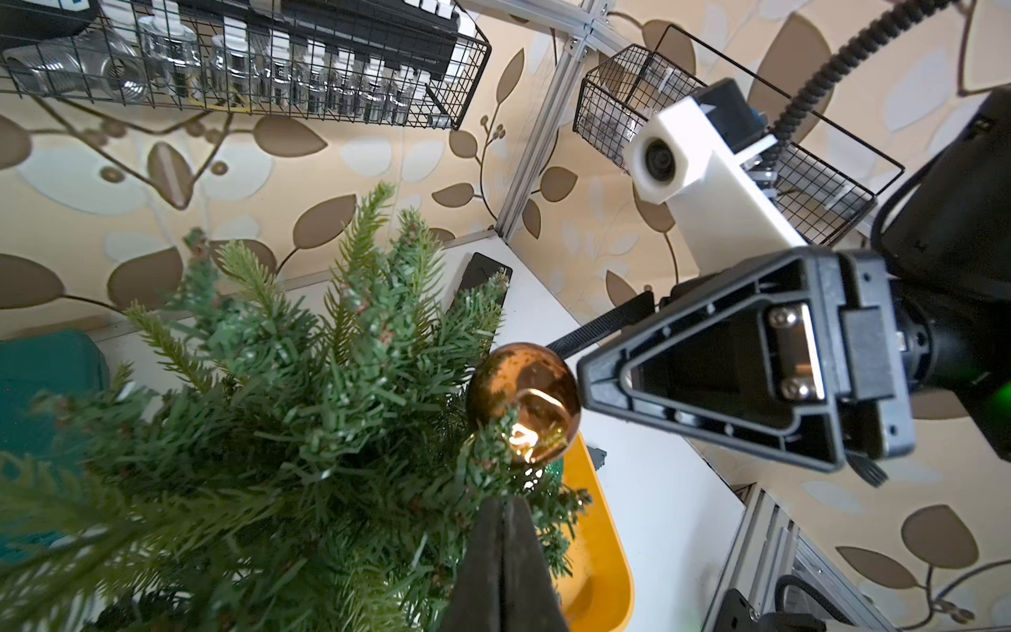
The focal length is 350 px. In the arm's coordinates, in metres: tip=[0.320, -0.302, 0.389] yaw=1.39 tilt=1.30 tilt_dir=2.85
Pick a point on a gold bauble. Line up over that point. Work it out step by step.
Gold bauble: at (522, 401)
Where the gripper would land: (431, 587)
Gap right in the picture ~ 0.005 m
Gap up in the picture ~ 0.033 m
Picture right, in the arm's axes = (cos(yaw), sin(yaw)) = (cos(1.39), sin(1.39)) = (0.180, 0.984)
Picture up, in the arm's axes = (-sin(yaw), cos(yaw)) = (-0.984, 0.180)
Move = gap right * picture right + gap up * picture up = 0.005 * (0.180, 0.984) + 0.033 * (-0.984, 0.180) = (-0.032, 0.011) m
Target = tip + move = (0.320, -0.302) + (-0.032, 0.011) = (0.288, -0.291) m
Distance to move = sqrt((-0.032)**2 + 0.011**2) = 0.034 m
Lined up to begin with (within 0.02 m)? 0.034 >= 0.02, so no
